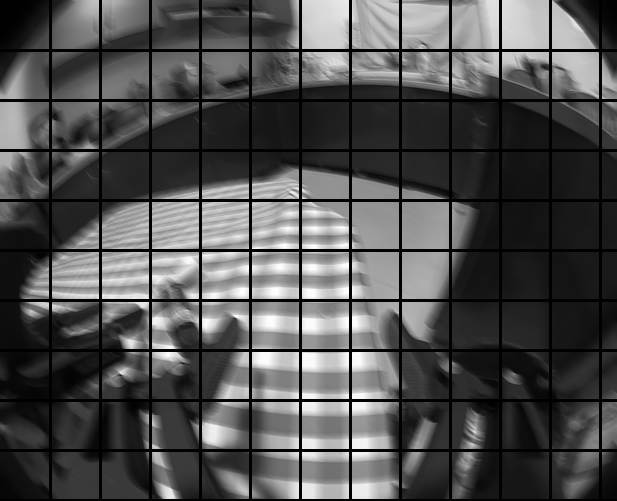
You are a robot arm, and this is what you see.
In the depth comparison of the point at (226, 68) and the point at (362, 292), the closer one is the point at (362, 292).
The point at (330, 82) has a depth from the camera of 1288 mm.
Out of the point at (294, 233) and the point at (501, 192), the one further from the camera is the point at (501, 192).
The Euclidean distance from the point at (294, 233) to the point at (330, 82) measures 1590 mm.
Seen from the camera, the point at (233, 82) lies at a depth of 1422 mm.
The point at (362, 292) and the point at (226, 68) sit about 2308 mm from each other.
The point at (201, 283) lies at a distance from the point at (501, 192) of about 485 mm.
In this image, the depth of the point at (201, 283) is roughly 211 mm.
